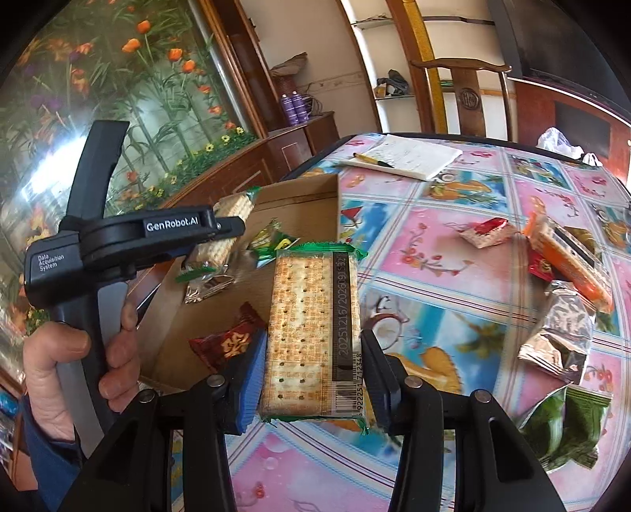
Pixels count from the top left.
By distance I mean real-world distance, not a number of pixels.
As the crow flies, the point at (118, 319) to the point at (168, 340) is 0.136 meters.
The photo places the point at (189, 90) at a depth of 0.858 meters.
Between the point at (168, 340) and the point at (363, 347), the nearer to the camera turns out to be the point at (363, 347).
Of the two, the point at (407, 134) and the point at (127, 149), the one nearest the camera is the point at (407, 134).
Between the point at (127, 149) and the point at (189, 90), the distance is 0.461 meters.
